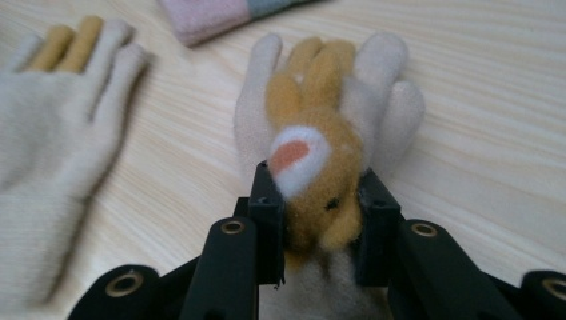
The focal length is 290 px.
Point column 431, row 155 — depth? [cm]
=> 14.4 centimetres
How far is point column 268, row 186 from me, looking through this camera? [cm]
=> 8.4 centimetres
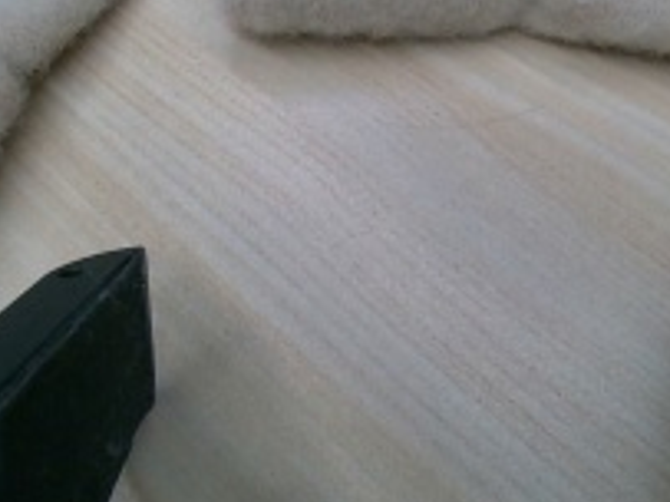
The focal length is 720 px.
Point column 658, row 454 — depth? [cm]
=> 9.7 centimetres
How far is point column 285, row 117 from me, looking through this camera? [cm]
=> 12.6 centimetres
